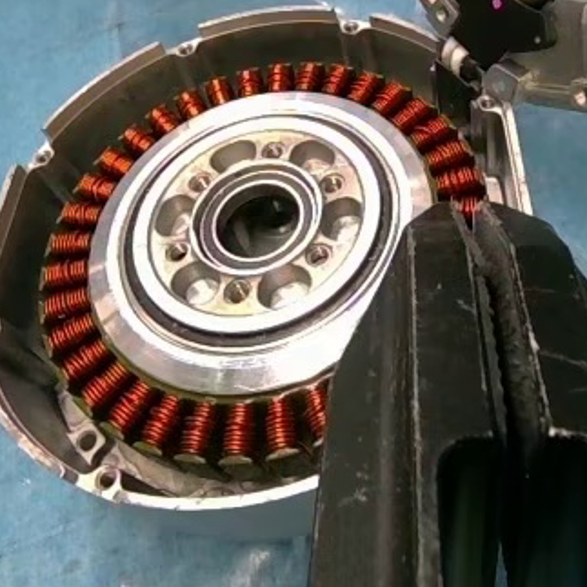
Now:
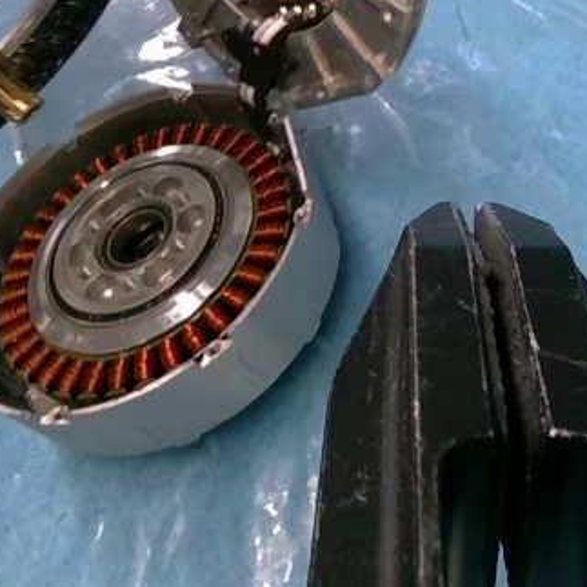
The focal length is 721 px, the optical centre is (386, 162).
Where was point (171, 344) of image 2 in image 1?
[284, 410]
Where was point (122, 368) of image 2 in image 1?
[206, 422]
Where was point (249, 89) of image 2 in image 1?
[458, 52]
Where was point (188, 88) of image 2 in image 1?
[363, 18]
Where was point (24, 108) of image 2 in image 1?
moved
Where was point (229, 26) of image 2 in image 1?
out of view
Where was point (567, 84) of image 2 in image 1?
out of view
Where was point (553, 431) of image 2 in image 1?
on the gripper
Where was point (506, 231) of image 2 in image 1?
on the gripper
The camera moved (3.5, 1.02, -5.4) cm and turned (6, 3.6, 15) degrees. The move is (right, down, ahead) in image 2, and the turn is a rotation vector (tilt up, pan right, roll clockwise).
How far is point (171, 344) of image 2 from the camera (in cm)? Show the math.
Same point in image 1: (284, 410)
Lens distortion: small
Without the rotation = (284, 410) rotated by (-6, -3.6, -15) degrees = (314, 525)
Shift in y = 525 − 344 = 181 px
Pixels from centre = 525 − 162 = 363 px
Depth = (focal length × move down − pixels from centre × move ahead) ÷ shift = (721 × 1.02 − 363 × (-5.4)) ÷ 181 = (735.42 − (-1960.2)) ÷ 181 = 2695.62 ÷ 181 = 14.9 cm
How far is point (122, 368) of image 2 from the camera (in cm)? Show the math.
Same point in image 1: (206, 422)
Lens distortion: small
Without the rotation = (206, 422) rotated by (-6, -3.6, -15) degrees = (237, 562)
Shift in y = 562 − 368 = 194 px
Pixels from centre = 562 − 162 = 400 px
Depth = (focal length × move down − pixels from centre × move ahead) ÷ shift = (721 × 1.02 − 400 × (-5.4)) ÷ 194 = (735.42 − (-2160)) ÷ 194 = 2895.42 ÷ 194 = 14.9 cm
